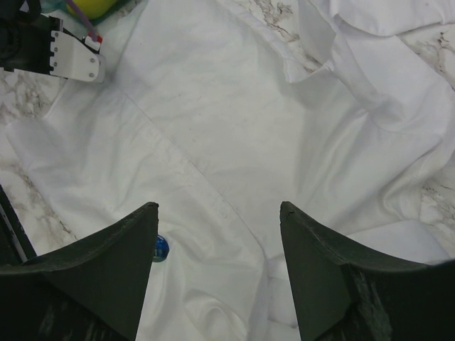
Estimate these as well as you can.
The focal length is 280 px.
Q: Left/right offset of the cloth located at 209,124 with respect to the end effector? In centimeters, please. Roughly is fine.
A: 2 centimeters to the left
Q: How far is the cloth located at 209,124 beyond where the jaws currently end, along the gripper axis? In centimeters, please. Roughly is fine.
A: 23 centimeters
